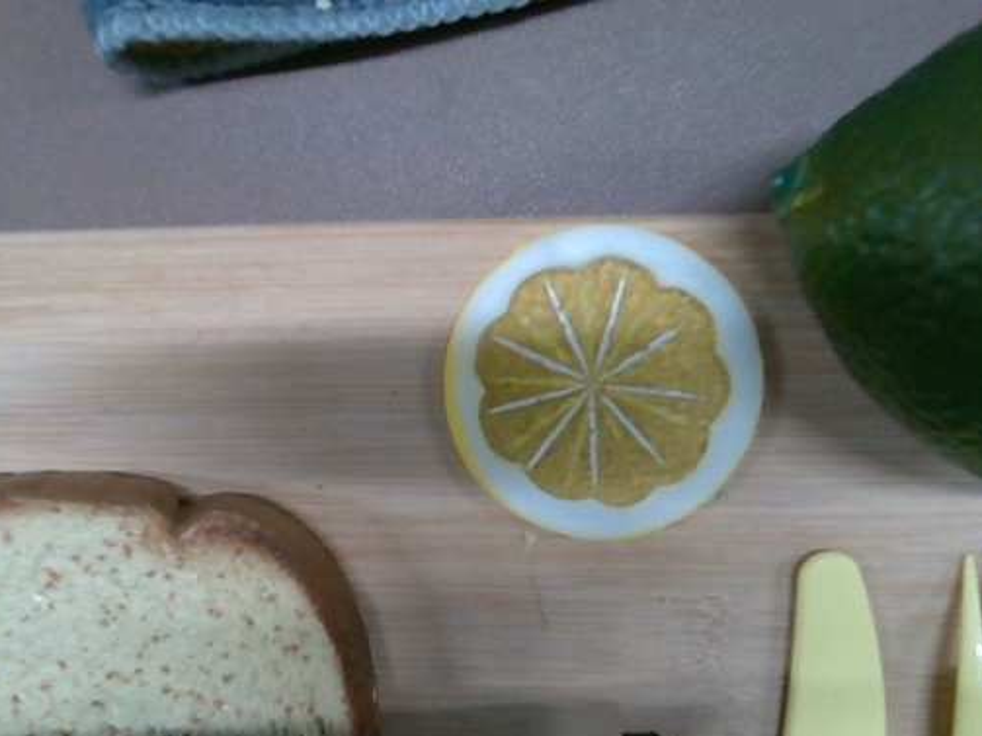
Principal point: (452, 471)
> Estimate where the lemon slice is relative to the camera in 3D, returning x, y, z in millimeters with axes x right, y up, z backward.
(28, 18, -139)
